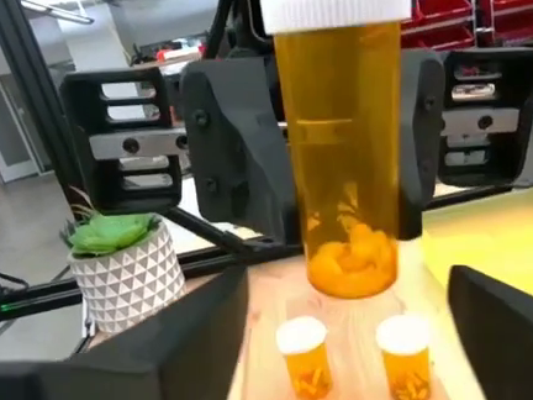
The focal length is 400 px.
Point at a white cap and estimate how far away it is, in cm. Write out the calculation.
Location: (300, 333)
Edges: (276, 343), (325, 326)
Apparent span = sqrt((325 - 276)^2 + (343 - 326)^2) = 52 px
Real span ≈ 4.8 cm
Depth = focal length * real span / apparent span = 400 * 4.8 / 52 = 36.9 cm
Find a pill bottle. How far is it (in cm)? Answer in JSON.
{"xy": [333, 25], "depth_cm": 6.7}
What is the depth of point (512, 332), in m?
0.078
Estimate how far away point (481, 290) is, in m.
0.088
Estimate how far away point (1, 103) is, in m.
4.740
